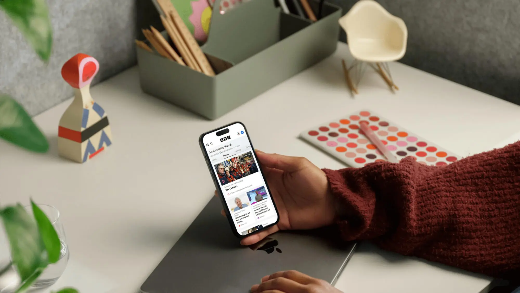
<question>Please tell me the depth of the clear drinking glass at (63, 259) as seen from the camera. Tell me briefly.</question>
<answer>It's 91.1 centimeters away.</answer>
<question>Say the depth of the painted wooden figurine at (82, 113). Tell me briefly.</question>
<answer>Its depth is about 105.8 centimeters.</answer>
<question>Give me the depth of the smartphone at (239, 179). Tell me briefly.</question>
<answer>It's roughly 96.8 centimeters from the lens.</answer>
